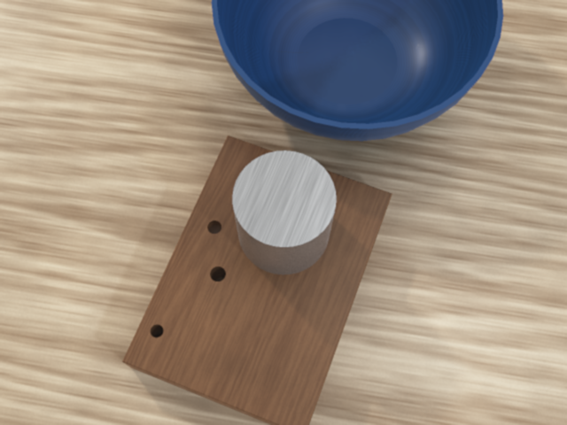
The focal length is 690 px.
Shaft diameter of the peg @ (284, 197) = 5.0 centimetres
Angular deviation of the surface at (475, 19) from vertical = 20 deg
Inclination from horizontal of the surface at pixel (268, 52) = 39 deg
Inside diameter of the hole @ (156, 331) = 0.7 centimetres
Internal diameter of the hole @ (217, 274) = 0.9 centimetres
